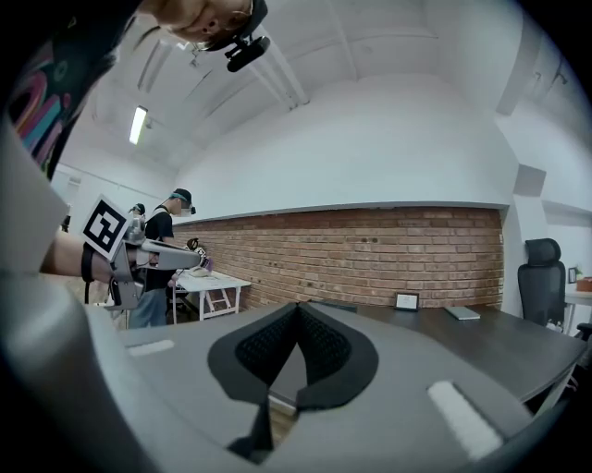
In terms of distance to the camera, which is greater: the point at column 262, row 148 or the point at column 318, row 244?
point at column 262, row 148
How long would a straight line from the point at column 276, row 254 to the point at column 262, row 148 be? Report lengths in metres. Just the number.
1.17
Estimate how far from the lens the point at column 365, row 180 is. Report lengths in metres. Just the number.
0.83
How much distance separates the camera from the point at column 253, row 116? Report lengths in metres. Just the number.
1.67
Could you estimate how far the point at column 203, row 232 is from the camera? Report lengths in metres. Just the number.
1.84
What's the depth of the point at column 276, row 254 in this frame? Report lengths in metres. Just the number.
1.20
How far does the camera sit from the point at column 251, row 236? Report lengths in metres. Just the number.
1.37
